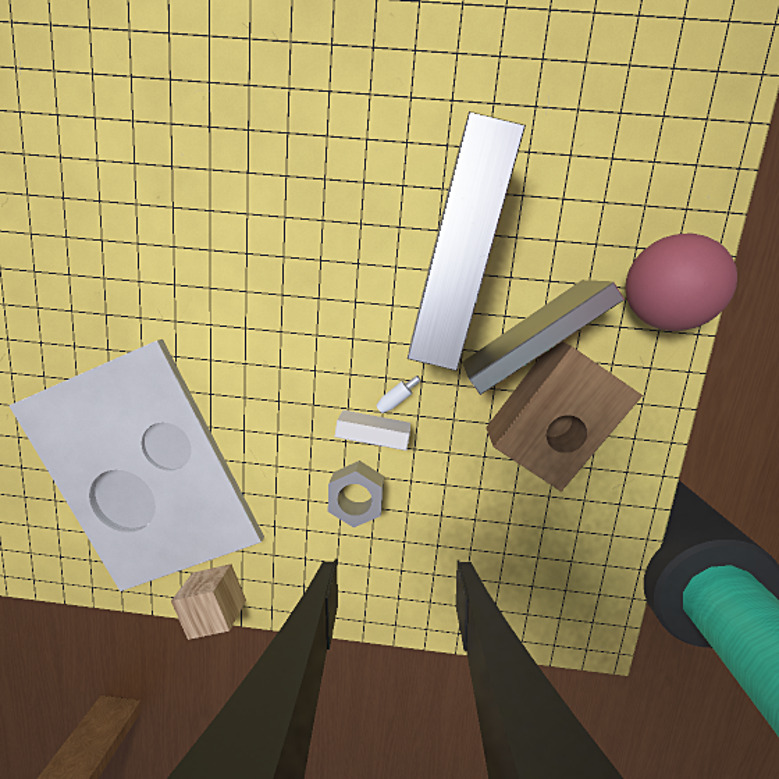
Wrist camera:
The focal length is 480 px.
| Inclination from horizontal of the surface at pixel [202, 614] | 0° |
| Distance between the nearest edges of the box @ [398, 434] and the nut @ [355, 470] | 0.9 inches |
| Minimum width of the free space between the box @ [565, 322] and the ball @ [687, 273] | 0.5 inches |
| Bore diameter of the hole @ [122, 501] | 2.1 inches |
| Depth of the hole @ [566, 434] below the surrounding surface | 1.2 inches |
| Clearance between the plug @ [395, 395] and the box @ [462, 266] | 0.9 inches |
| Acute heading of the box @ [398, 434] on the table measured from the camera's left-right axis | 10° |
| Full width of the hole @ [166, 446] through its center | 1.5 inches |
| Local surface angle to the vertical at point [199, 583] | 0° |
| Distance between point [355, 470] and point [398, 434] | 1.7 inches |
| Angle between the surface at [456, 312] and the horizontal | 0° |
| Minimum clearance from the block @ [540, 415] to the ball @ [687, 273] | 1.4 inches |
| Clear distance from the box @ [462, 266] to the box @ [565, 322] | 0.5 inches |
